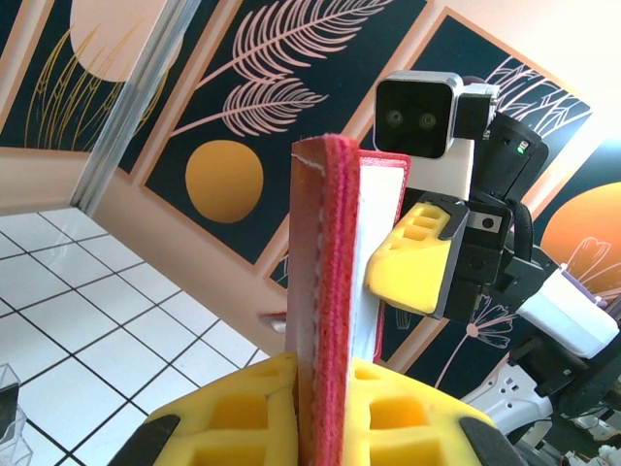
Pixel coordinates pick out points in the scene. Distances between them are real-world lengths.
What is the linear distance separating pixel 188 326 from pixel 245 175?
1.065ft

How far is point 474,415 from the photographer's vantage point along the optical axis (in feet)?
0.215

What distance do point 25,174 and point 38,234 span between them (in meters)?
0.124

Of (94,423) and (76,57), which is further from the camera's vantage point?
(76,57)

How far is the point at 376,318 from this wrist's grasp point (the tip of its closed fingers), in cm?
9.0

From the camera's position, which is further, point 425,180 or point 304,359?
point 425,180

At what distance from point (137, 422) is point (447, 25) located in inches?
31.59

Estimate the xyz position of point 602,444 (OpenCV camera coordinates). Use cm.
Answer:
(89.3, 63.6, 116.0)

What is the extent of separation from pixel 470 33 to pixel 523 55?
10.1 cm

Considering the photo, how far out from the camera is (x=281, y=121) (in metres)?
0.774

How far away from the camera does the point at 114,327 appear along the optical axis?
60.4 centimetres

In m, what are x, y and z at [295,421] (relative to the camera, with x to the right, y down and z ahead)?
(-0.002, 0.032, 0.067)

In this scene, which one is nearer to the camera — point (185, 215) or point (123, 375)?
point (123, 375)

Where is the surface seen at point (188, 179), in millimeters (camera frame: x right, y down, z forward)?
(-261, -122, 836)

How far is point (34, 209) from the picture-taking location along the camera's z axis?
2.480ft

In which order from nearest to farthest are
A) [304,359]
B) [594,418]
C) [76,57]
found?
1. [304,359]
2. [76,57]
3. [594,418]

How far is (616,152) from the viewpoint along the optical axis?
668mm

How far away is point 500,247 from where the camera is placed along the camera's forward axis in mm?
213

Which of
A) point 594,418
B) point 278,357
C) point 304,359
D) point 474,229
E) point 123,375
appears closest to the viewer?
point 304,359

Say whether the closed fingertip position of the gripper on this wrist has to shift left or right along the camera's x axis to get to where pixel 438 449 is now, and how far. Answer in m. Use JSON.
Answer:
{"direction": "right", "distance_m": 0.019}

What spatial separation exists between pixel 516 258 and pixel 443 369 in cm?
56.6

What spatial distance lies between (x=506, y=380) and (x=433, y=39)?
22.83 inches

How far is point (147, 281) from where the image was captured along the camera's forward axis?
29.84 inches

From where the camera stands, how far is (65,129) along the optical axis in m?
0.725

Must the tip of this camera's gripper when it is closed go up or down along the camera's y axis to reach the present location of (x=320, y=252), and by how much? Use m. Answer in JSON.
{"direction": "up", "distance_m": 0.032}

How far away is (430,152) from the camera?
212 mm

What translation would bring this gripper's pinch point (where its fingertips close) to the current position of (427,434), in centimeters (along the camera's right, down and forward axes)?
(1.8, -0.2, -3.3)
